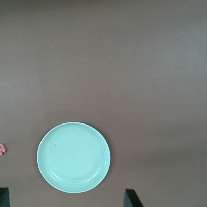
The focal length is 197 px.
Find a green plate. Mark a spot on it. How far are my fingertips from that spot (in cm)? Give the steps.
Where the fingertips would meet: at (68, 193), depth ≈ 16.4 cm
Green plate: at (74, 157), depth ≈ 54.9 cm
Forward = object depth - fingertip depth = 54.9 - 16.4 = 38.5 cm
Right of the fingertips ≈ -0.9 cm
Down from the fingertips ≈ 3.8 cm
Straight-line distance = √(forward² + right² + down²) = √(38.5² + (-0.9)² + 3.8²) = 38.7 cm
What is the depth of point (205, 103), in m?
0.522
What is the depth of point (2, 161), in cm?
56.4
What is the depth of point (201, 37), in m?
0.503
